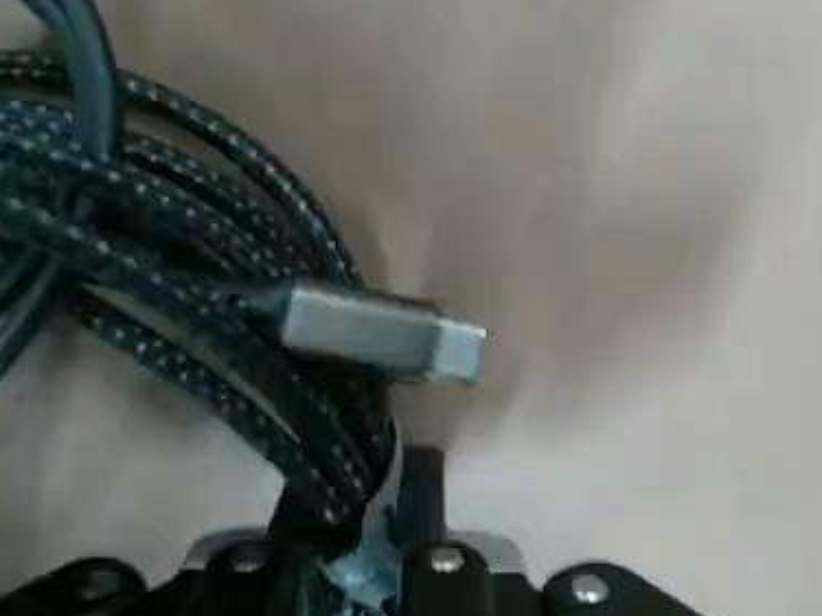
Roughly how long would you say the silver plug is?
a: 0.6 cm b: 2.8 cm c: 1.3 cm
b
Looking at this photo, what's the depth of the silver plug?
a: 11.4 cm b: 44.6 cm c: 88.0 cm d: 22.6 cm
a
